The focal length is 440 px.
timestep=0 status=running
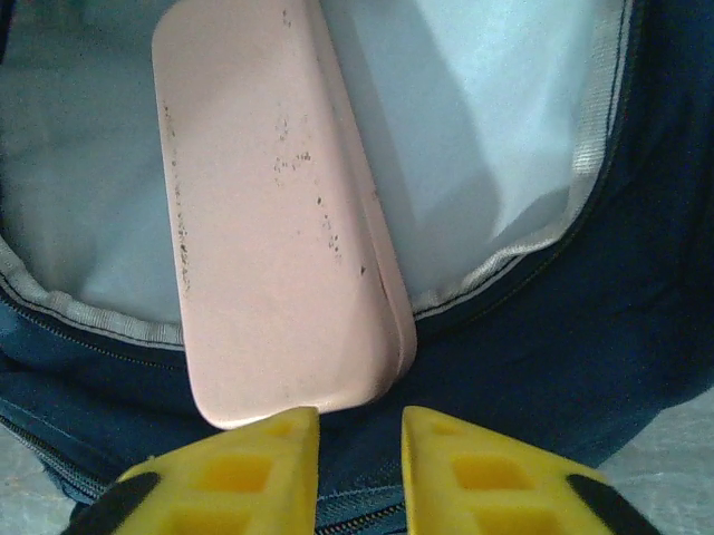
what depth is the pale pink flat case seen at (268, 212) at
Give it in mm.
I'd say 131 mm.
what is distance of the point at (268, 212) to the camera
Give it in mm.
Maybe 131 mm.
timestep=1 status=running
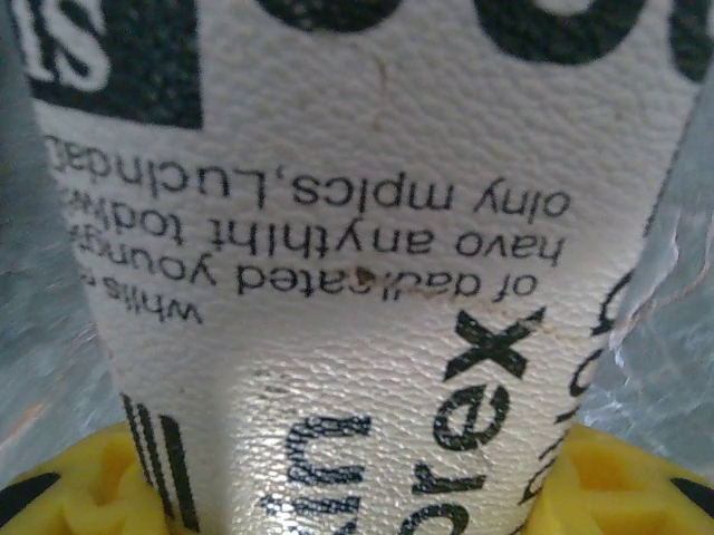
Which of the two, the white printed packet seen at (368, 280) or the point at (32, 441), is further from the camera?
the point at (32, 441)
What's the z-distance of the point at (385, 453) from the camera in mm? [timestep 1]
55 mm or so.
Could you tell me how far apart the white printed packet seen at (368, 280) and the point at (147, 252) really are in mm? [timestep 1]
I'd say 22 mm.
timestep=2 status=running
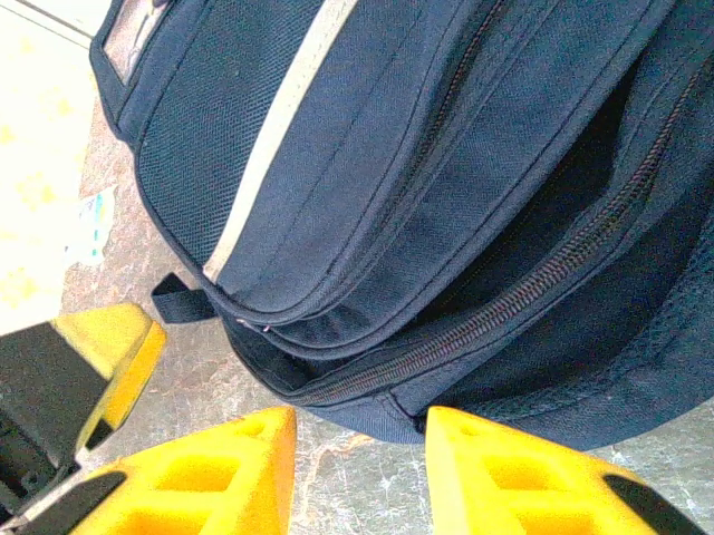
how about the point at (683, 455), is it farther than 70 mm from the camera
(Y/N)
Y
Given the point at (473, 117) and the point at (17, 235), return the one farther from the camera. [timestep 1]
The point at (17, 235).
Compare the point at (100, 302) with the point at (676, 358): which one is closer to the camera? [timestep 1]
The point at (100, 302), it seems.
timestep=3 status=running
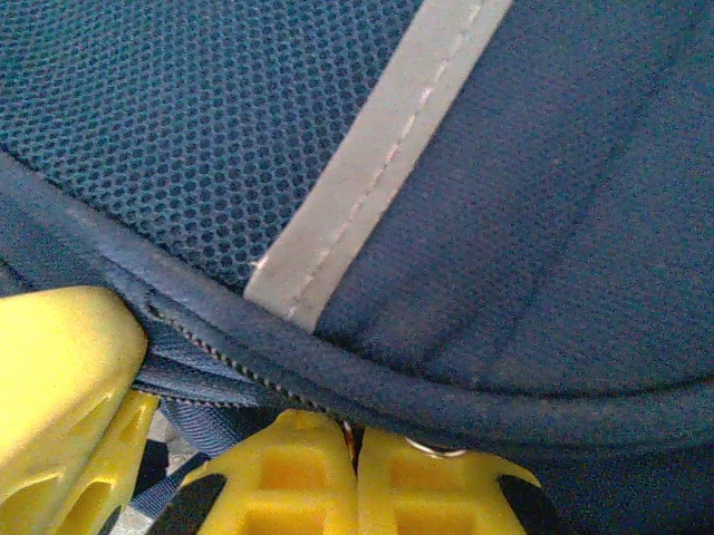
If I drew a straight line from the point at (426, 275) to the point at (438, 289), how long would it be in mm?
approx 3 mm
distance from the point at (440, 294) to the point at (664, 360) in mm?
Straight line: 43 mm.
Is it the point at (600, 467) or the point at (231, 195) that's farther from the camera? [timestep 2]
That would be the point at (231, 195).
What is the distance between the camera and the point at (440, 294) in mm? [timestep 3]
76 mm.
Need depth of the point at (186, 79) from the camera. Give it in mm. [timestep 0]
The point at (186, 79) sits about 151 mm away.
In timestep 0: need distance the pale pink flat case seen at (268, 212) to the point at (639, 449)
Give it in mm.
Looks like 140 mm.
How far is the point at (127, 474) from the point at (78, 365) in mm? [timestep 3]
~30 mm
